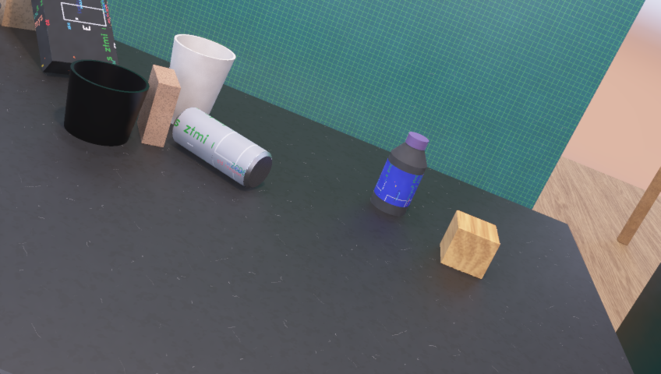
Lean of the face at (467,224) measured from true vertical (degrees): 90
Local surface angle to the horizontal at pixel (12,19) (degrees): 90
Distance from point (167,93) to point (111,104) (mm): 76
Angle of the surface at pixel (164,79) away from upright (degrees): 89
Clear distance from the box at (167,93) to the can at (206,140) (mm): 7
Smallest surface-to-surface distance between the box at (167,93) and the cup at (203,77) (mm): 23
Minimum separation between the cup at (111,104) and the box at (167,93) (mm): 8
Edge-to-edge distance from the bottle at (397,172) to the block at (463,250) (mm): 73
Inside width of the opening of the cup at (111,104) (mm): 87
